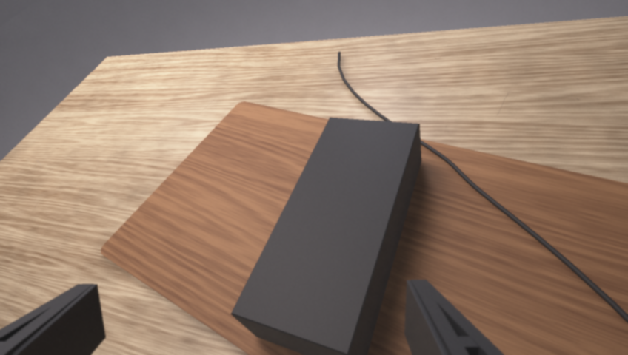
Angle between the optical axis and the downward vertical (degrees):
43
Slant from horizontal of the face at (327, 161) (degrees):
0
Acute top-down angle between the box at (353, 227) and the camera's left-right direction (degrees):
68
